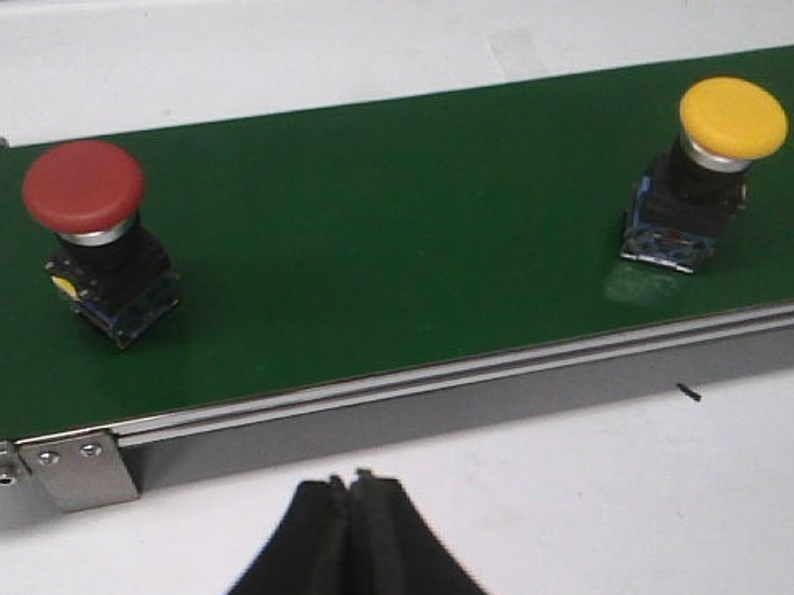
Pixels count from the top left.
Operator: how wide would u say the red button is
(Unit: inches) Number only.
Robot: 1.5
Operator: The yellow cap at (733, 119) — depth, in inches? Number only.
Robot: 11.3
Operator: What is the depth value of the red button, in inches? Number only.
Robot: 10.4
